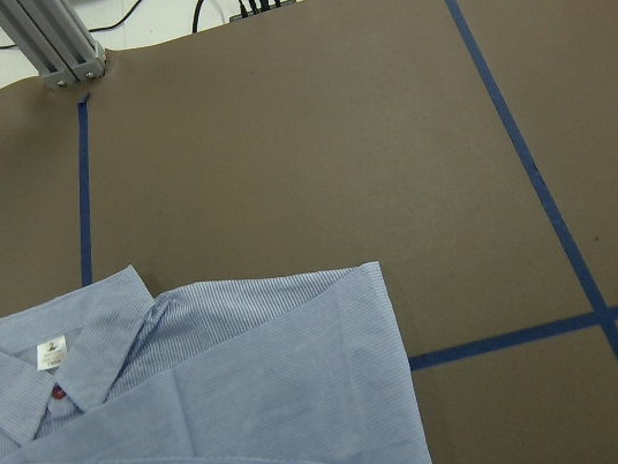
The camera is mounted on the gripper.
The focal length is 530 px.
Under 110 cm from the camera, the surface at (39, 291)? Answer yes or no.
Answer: Yes
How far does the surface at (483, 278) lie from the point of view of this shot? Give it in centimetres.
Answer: 41.8 cm
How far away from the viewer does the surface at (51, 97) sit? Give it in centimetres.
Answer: 57.2 cm
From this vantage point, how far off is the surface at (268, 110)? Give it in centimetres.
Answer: 52.2 cm
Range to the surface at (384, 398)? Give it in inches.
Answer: 15.3 in
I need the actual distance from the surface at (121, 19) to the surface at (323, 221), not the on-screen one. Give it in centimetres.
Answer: 52.3 cm
